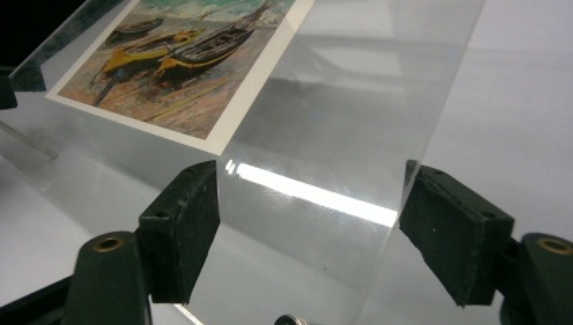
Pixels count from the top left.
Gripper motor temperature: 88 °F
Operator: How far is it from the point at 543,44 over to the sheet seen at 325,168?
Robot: 6.7 inches
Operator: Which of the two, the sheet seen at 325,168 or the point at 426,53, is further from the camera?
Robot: the point at 426,53
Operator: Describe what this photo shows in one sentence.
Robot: Two black gripper fingers are on either side of a clear, shiny sheet, with a white-bordered print of painted boats on a shore at the upper left.
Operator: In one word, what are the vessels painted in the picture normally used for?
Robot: Sailing
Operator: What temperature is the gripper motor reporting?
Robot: The gripper motor is reporting 88 °F.
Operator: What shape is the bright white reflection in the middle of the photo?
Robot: It is a long, thin straight strip.
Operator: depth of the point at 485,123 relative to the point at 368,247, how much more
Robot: 0.9 inches
